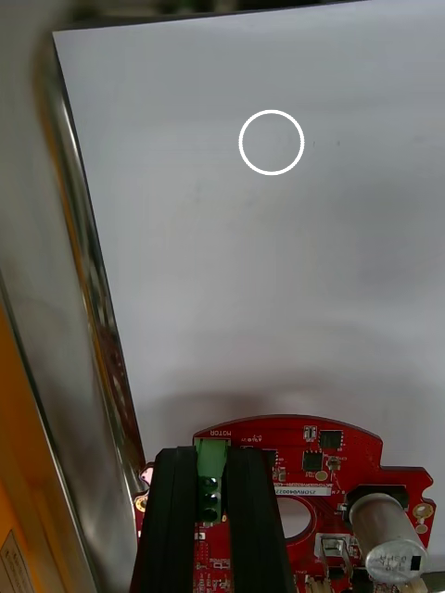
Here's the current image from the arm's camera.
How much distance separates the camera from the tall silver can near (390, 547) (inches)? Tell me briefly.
That's 4.1 inches.
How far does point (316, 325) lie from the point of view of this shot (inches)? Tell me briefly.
Its depth is about 4.6 inches.
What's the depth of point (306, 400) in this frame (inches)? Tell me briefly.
Its depth is about 4.9 inches.
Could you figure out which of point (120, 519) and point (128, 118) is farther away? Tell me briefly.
point (120, 519)
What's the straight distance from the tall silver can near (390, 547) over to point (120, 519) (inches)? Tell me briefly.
Straight line: 3.8 inches.
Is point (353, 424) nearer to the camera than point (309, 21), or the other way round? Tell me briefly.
Point (309, 21) is nearer the lens.
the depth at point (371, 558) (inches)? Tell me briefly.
About 4.1 inches from the camera.
